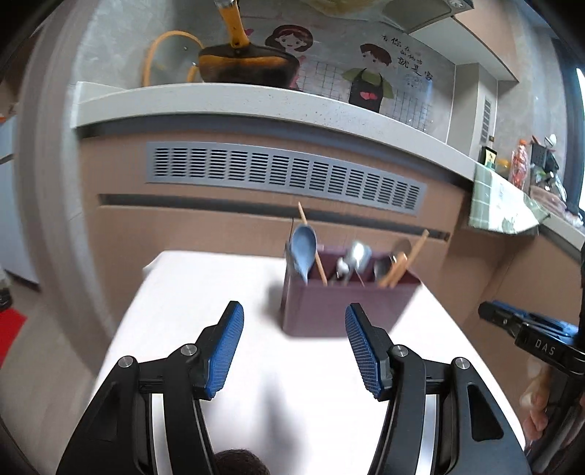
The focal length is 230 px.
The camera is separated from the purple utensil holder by 26.3 cm.
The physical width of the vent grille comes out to 8.0 cm.
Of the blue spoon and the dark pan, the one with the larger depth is the dark pan.
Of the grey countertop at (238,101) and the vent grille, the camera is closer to the grey countertop.
